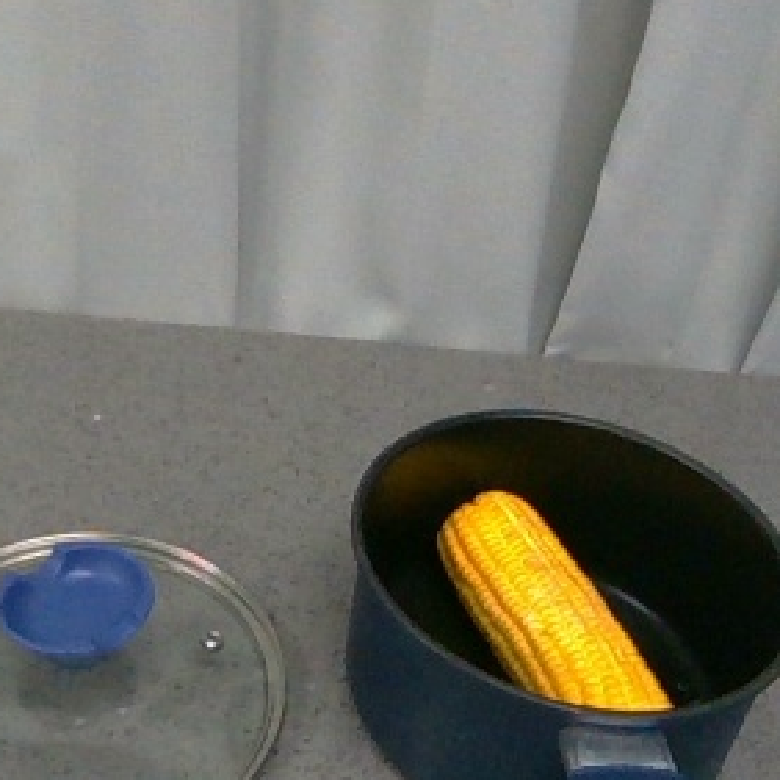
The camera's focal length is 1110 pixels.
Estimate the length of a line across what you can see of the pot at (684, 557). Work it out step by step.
Physical size ≈ 13.4 cm
Opposite edges: (370, 732), (737, 727)
Size in pixels = √((737 - 370)² + (732 - 727)²) = 367 px
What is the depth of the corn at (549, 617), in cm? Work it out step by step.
Physical size ≈ 4.6 cm
Opposite edges: (498, 654), (593, 587)
Size in pixels = √((593 - 498)² + (654 - 587)²) = 116 px
Distance = focal length × physical size / size in pixels = 1110 × 4.6 / 116 = 44.0 cm
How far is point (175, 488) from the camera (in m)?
0.579
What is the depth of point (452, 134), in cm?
62.2
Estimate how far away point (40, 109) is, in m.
0.641
